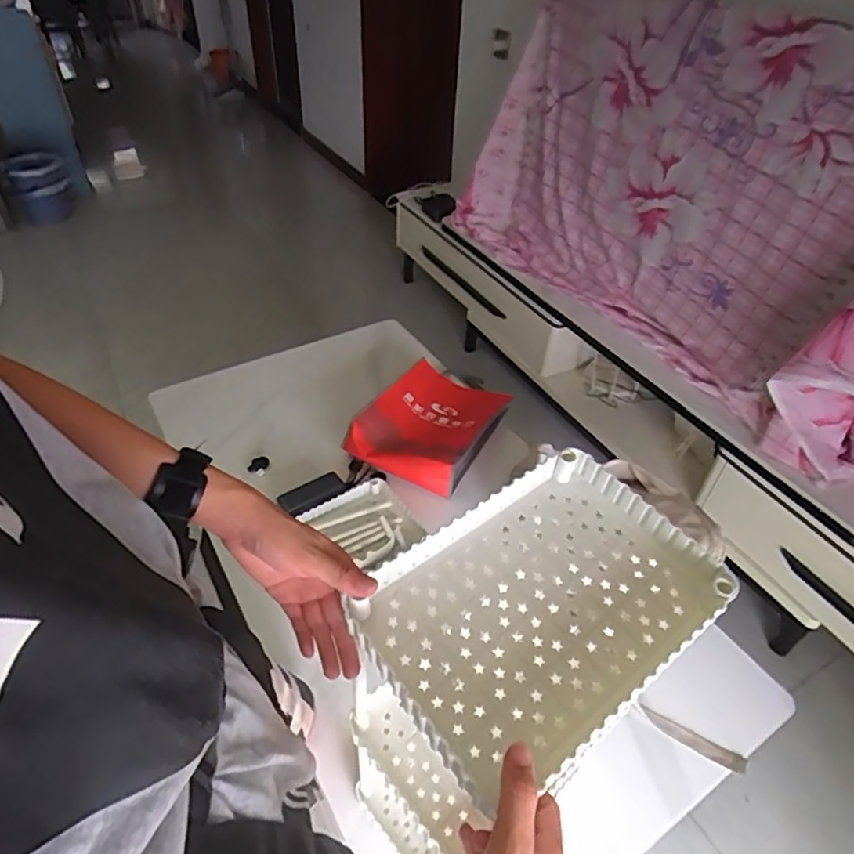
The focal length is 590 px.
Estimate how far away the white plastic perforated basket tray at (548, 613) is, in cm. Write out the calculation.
Edge pixels: (640, 496), (419, 729)
True size ≈ 26.9 cm
Apparent size = sqrt((640 - 419)^2 + (729 - 496)^2) = 321 px
Depth = focal length * true size / apparent size = 590 * 26.9 / 321 = 49.4 cm
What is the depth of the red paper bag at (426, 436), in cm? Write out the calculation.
Edge pixels: (367, 405), (475, 458)
True size ≈ 27.4 cm
Apparent size = sqrt((475 - 367)^2 + (458 - 405)^2) = 120 px
Depth = focal length * true size / apparent size = 590 * 27.4 / 120 = 134.7 cm
